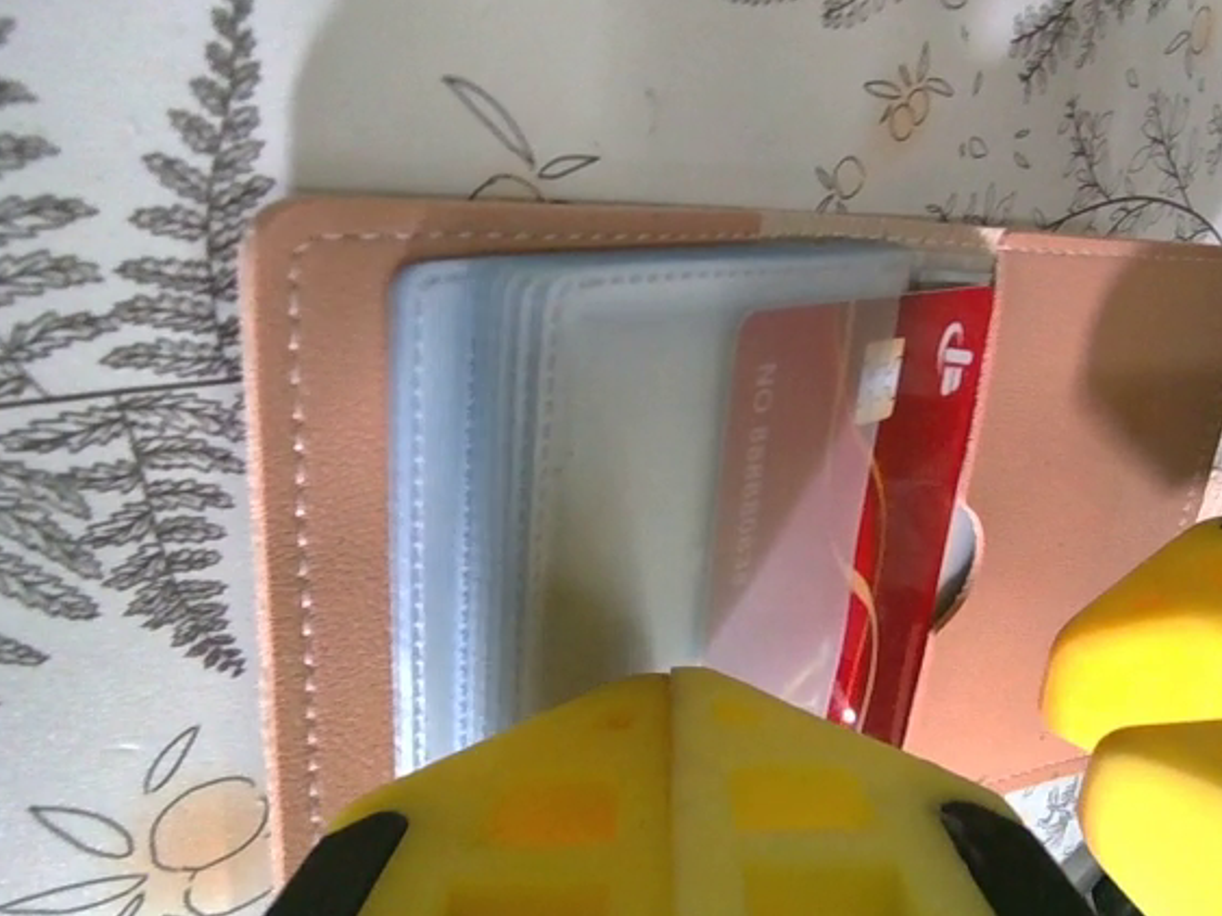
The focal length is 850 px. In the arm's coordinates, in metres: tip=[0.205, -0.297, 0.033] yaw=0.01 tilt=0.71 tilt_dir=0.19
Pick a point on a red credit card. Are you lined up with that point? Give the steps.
Red credit card: at (921, 441)
Going straight down, the gripper lands at: (576, 641)
Gap right in the image ≈ 0.047 m
Gap up in the image ≈ 0.020 m
Image right, in the arm's axes = (cos(yaw), sin(yaw)) = (cos(0.01), sin(0.01)) = (1.000, 0.010)
Image up, in the arm's axes = (-sin(yaw), cos(yaw)) = (-0.010, 1.000)
Move = gap right × image right + gap up × image up = 0.047 × (1.000, 0.010) + 0.020 × (-0.010, 1.000) = (0.047, 0.020) m
New position = tip + move = (0.205, -0.297) + (0.047, 0.020) = (0.252, -0.277) m
Length of the move = √(0.047² + 0.020²) = 0.051 m
Lined up (within 0.02 m)? 0.051 ≥ 0.02, so no
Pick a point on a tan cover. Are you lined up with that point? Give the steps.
Tan cover: at (1118, 337)
Going straight down, the gripper lands at: (576, 641)
Gap right in the image ≈ 0.099 m
Gap up in the image ≈ 0.026 m
Image right, in the arm's axes = (cos(yaw), sin(yaw)) = (cos(0.01), sin(0.01)) = (1.000, 0.010)
Image up, in the arm's axes = (-sin(yaw), cos(yaw)) = (-0.010, 1.000)
Move = gap right × image right + gap up × image up = 0.099 × (1.000, 0.010) + 0.026 × (-0.010, 1.000) = (0.099, 0.027) m
New position = tip + move = (0.205, -0.297) + (0.099, 0.027) = (0.304, -0.270) m
Length of the move = √(0.099² + 0.027²) = 0.103 m
Lined up (within 0.02 m)? 0.103 ≥ 0.02, so no
